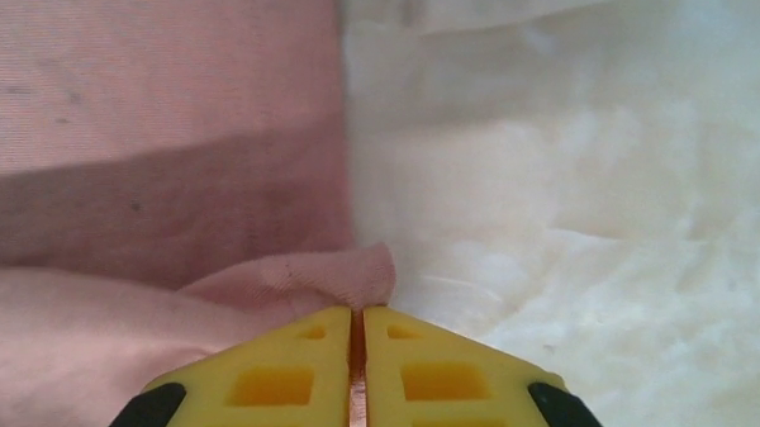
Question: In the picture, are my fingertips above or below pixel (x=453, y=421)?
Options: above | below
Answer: above

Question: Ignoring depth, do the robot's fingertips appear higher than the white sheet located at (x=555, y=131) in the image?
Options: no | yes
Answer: no

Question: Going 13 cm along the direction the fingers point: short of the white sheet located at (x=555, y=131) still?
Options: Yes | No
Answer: No

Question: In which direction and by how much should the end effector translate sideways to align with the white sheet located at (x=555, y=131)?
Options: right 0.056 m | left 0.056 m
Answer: right 0.056 m

